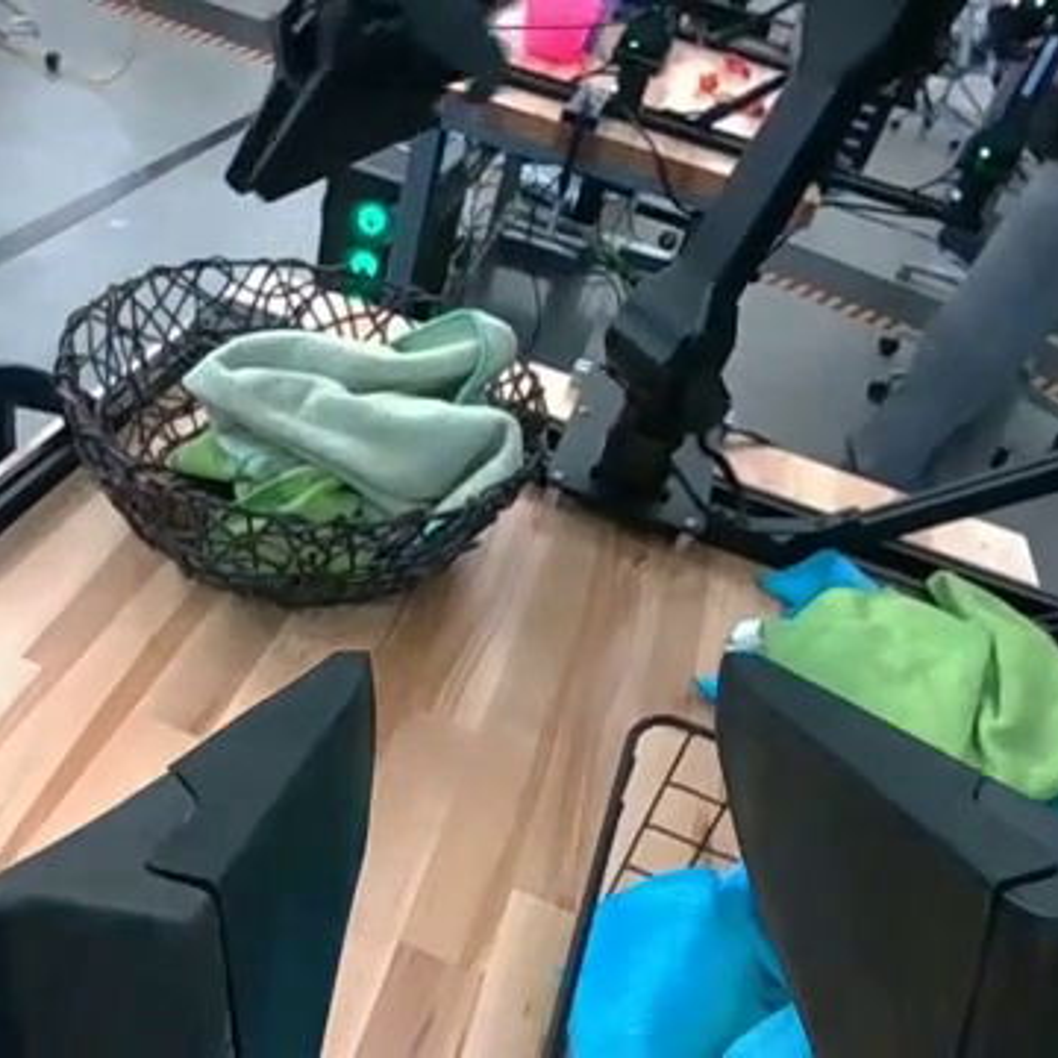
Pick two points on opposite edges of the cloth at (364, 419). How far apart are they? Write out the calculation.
Actual span: about 20.1 cm
Edge pixels: (198, 436), (490, 407)
Span in the image = sqrt((490 - 198)^2 + (436 - 407)^2) = 293 px
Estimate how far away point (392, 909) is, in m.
0.466
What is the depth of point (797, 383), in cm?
296.8
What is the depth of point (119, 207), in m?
2.894
